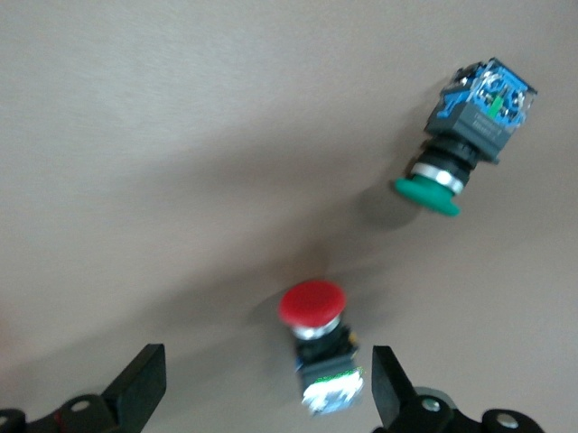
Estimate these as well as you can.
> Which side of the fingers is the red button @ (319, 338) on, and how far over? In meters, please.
right by 0.026 meters
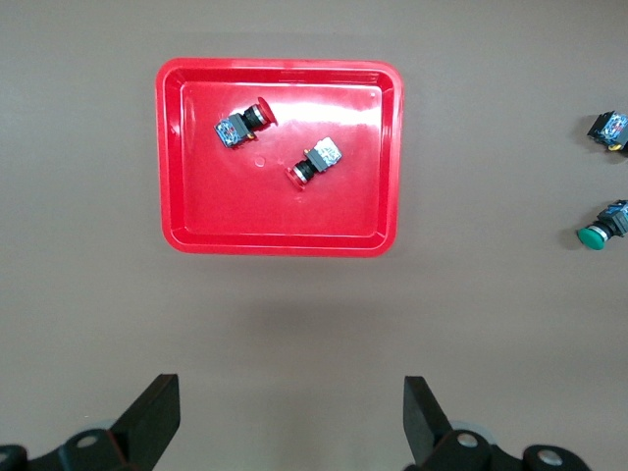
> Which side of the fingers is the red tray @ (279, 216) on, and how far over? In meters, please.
left by 0.046 meters
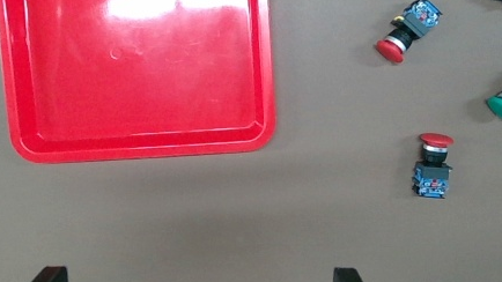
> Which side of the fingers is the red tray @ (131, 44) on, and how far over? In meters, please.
left by 0.116 meters
